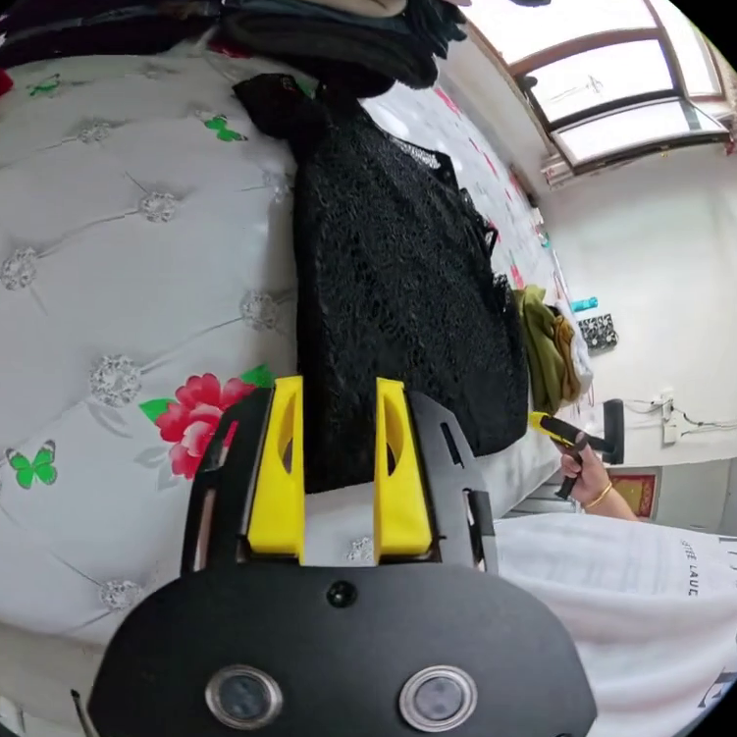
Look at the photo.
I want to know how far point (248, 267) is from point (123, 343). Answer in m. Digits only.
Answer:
0.113
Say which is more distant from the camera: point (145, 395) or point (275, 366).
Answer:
point (275, 366)
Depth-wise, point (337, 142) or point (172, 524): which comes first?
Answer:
point (172, 524)
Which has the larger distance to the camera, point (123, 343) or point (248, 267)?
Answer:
point (248, 267)
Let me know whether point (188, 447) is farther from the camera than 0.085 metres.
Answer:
yes
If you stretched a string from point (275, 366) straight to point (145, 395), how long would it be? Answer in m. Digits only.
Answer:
0.097
